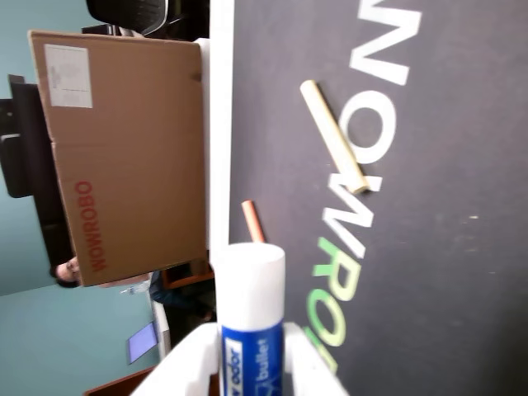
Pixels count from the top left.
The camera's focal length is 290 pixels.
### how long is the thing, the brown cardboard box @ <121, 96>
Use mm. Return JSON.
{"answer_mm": 391}

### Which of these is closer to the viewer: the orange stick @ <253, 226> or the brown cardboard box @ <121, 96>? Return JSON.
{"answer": "orange stick"}

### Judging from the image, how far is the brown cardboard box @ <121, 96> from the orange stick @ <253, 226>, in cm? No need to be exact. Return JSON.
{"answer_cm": 31}

